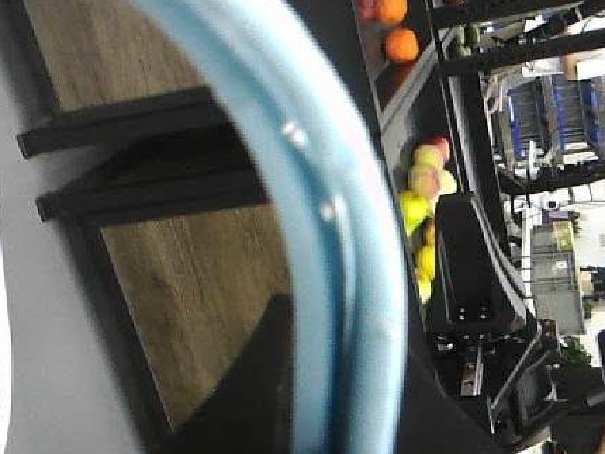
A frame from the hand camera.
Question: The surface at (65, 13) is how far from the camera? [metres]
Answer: Roughly 1.216 m from the viewpoint.

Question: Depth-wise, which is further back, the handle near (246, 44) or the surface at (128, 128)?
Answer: The surface at (128, 128) sits farther back.

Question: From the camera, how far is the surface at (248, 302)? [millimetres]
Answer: The surface at (248, 302) sits about 1339 mm away.

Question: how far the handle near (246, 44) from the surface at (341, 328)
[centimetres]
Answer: Around 3.6 cm.

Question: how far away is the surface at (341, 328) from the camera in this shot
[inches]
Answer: The camera is 3.4 in from the surface at (341, 328).

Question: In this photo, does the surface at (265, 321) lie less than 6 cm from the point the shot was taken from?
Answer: no

